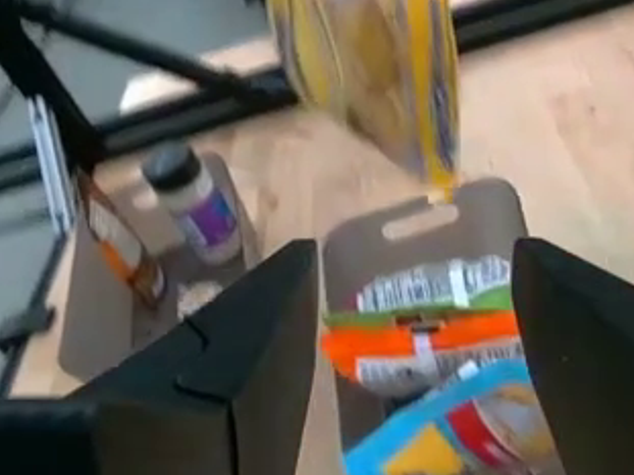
A curtain drawn across the picture starting from the left side would cover which first, the jar at (x=204, y=210) or the packet at (x=465, y=435)?
1. the packet
2. the jar

2

Suppose the image were accidentally flipped top-to-bottom. On which side of centre would the jar at (x=204, y=210) then be, left or right?
1. left
2. right

1

Cutting a taut straight cable from the camera to each object, which object, the packet at (x=465, y=435) or the jar at (x=204, y=210), gets the longer cable?
1. the jar
2. the packet

1

If the robot shifts sideways to the camera's right, does it go away from or toward the packet at (x=465, y=435)?
1. toward
2. away from

1

If the photo is cropped starting at the upper edge, would the jar at (x=204, y=210) be removed before the packet at (x=465, y=435)?
1. no
2. yes

2

Suppose a person claims the jar at (x=204, y=210) is farther from the lens than the packet at (x=465, y=435). Is that person right or wrong?
1. right
2. wrong

1

